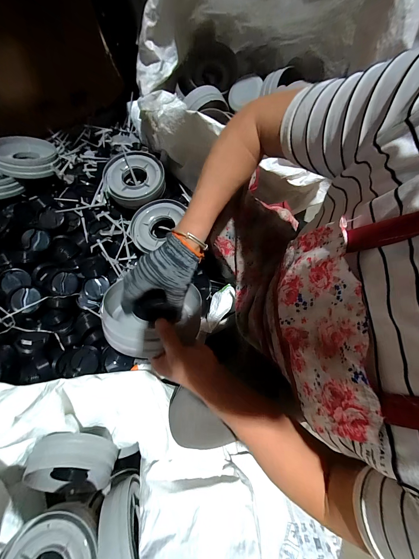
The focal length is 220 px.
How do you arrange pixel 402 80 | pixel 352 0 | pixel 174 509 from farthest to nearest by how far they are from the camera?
pixel 352 0, pixel 174 509, pixel 402 80

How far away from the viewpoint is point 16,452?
0.456 metres

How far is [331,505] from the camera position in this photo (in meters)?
0.267

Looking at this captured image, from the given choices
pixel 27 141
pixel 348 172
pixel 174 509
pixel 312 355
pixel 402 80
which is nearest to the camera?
pixel 402 80

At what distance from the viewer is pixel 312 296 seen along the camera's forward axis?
27.7cm

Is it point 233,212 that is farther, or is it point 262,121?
point 233,212

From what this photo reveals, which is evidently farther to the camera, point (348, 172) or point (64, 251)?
point (64, 251)

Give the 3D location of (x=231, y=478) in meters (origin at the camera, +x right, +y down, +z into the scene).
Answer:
(0.040, 0.356, 0.425)

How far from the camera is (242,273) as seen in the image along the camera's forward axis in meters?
0.531

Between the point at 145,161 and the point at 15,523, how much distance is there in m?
0.812

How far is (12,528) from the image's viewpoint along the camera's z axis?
1.360 ft

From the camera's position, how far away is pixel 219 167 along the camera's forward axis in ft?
0.962

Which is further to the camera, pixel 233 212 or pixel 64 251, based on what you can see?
pixel 64 251

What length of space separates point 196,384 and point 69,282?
0.486 m

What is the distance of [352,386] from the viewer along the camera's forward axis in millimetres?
207

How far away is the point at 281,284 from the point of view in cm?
30.5

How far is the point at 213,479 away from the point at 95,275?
1.694ft

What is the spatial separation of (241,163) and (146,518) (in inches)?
24.60

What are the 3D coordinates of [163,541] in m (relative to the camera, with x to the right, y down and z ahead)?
(-0.076, 0.433, 0.396)

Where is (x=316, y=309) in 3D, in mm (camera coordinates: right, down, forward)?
(129, 35, 274)

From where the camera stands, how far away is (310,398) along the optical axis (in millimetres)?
266

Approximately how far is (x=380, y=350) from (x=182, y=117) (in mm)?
521

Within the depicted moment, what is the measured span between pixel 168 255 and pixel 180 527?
0.465 metres
